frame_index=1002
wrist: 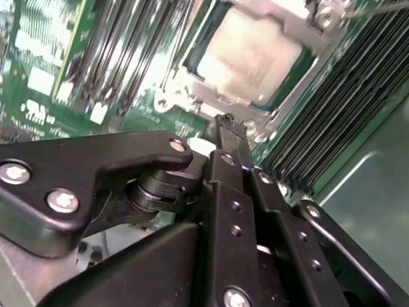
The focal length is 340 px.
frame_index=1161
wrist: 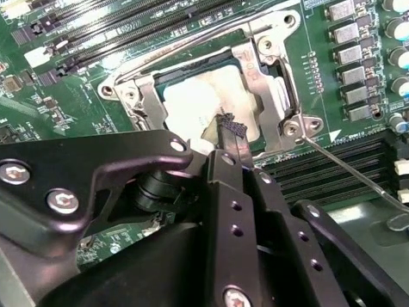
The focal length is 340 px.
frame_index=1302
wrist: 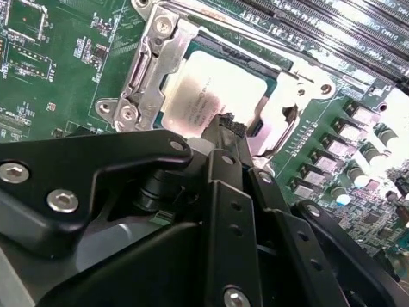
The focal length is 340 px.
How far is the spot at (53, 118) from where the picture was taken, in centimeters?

around 17.6cm

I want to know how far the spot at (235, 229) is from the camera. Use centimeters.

around 8.6cm

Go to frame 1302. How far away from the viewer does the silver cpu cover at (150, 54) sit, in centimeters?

around 15.3cm

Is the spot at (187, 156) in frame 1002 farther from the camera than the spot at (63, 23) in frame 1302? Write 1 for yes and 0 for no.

0

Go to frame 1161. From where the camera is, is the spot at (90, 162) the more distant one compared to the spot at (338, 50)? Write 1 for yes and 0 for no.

0

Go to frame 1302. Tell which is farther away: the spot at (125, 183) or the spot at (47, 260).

the spot at (125, 183)

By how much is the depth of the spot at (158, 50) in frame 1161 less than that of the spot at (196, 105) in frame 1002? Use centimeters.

3.1cm

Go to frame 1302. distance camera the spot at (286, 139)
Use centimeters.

around 17.4cm

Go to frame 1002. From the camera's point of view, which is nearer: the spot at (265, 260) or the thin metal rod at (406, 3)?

the spot at (265, 260)

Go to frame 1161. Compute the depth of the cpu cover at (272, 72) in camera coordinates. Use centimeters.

around 16.7cm

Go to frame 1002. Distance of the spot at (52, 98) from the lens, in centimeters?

around 19.7cm

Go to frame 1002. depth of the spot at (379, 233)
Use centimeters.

around 17.3cm

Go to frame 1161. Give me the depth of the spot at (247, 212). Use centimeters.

around 9.6cm

